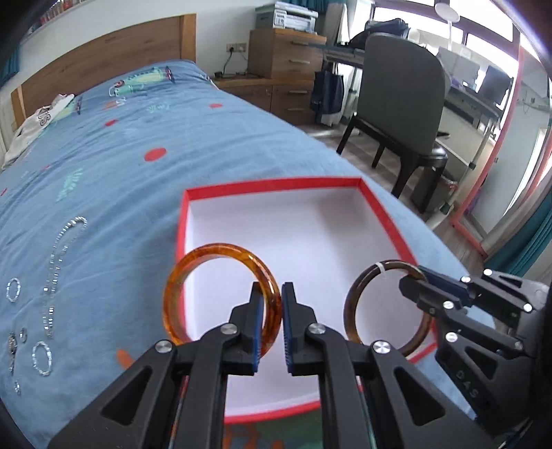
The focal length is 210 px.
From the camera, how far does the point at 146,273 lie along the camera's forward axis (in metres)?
0.179

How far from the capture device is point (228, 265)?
0.194 metres

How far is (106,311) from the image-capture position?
14.5 cm

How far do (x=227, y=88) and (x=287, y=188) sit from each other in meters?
1.320

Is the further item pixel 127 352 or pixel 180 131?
pixel 180 131

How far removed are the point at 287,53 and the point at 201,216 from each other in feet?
5.067

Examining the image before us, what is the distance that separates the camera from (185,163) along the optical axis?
0.966 feet

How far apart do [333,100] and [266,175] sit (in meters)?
1.424

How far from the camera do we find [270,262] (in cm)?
20.0

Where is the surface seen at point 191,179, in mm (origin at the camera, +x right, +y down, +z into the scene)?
(-112, -74, 271)

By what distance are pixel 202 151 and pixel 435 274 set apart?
0.351 m

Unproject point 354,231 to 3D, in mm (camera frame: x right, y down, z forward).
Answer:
(92, -1, 227)

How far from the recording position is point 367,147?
5.004 feet

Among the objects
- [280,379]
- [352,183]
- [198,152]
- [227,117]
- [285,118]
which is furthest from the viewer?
[285,118]

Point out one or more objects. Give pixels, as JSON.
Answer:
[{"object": "windows", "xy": [491, 54]}]

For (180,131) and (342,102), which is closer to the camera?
(180,131)

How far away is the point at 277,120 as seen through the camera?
1.570ft

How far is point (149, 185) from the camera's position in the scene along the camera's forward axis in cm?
25.9
